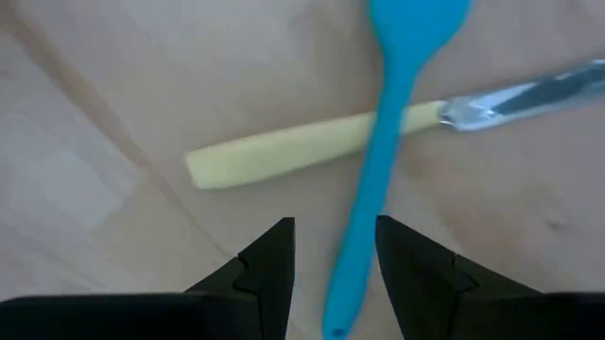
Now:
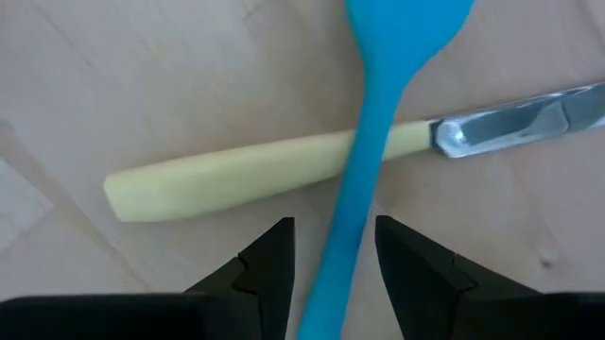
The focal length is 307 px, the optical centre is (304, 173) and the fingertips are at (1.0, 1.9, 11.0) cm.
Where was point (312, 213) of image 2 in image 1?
[346, 180]
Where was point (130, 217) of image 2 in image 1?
[207, 185]
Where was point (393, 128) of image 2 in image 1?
[408, 109]
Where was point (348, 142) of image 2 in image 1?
[370, 122]
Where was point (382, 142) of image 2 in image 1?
[398, 121]
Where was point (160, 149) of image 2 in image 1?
[224, 131]
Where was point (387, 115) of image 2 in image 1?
[402, 99]
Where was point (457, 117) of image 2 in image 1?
[463, 97]
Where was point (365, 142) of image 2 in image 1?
[384, 122]
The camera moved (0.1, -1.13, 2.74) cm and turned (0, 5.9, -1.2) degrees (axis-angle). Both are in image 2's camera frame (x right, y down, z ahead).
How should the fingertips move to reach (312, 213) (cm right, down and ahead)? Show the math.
Match in image 1: (346, 180)
Lens distortion: small
With the camera's turn undone = (346, 180) rotated by (0, -5.9, 1.2) degrees = (314, 180)
Disparity in y = 180 − 213 = -33 px
Pixels from centre = 180 − 173 = 7 px
Depth = (focal length × move down − pixels from centre × move ahead) / disparity = (307 × (-1.13) − 7 × 2.74) / (-33) = (-346.91 − 19.18) / (-33) = -366.09 / (-33) = 11.1 cm
Right of the camera = (x − centre x) × depth / focal length = (312 − 304) × 11.1 / 307 = 0.3 cm
Down from the camera = (y − centre y) × depth / focal length = (213 − 173) × 11.1 / 307 = 1.4 cm
From the fingertips = (right, down, depth) − fingertips = (0.3, 1.4, 11.1) − (1.0, 1.9, 11.0) = (-0.7, -0.5, 0.1) cm
Between the fingers? yes
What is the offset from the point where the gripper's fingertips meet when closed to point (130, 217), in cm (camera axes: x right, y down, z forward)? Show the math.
Match in image 1: (207, 185)
Lens distortion: small
With the camera's turn undone = (207, 185) rotated by (0, -5.9, 1.2) degrees = (171, 183)
Disparity in x = 171 − 130 = 41 px
Pixels from centre = 171 − 304 = -133 px
Depth = (focal length × move right − pixels from centre × move ahead) / disparity = (307 × 0.1 − (-133) × 2.74) / 41 = (30.7 − (-364.42)) / 41 = 395.12 / 41 = 9.6 cm
Right of the camera = (x − centre x) × depth / focal length = (130 − 304) × 9.6 / 307 = -5.4 cm
Down from the camera = (y − centre y) × depth / focal length = (217 − 173) × 9.6 / 307 = 1.4 cm
From the fingertips = (right, down, depth) − fingertips = (-5.4, 1.4, 9.6) − (1.0, 1.9, 11.0) = (-6.4, -0.5, -1.4) cm
Between the fingers? no
